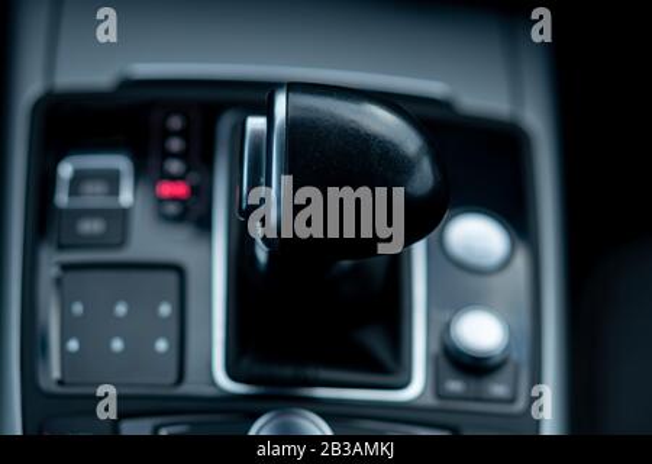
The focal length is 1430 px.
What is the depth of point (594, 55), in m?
0.81
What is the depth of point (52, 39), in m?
0.73
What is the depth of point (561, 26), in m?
0.79
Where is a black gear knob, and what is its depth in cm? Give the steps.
Pixel: (338, 174)
Edge pixels: (242, 155), (446, 197)
Size in the image = sqrt((446 - 242)^2 + (197 - 155)^2) = 208 px
Real size: about 8.6 cm
Distance = focal length * real size / size in the image = 1430 * 8.6 / 208 = 59.1 cm
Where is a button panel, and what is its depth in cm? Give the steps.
Pixel: (120, 326)
Edge pixels: (61, 334), (180, 318)
Size in the image = sqrt((180 - 61)^2 + (334 - 318)^2) = 120 px
Real size: about 5.7 cm
Distance = focal length * real size / size in the image = 1430 * 5.7 / 120 = 67.9 cm
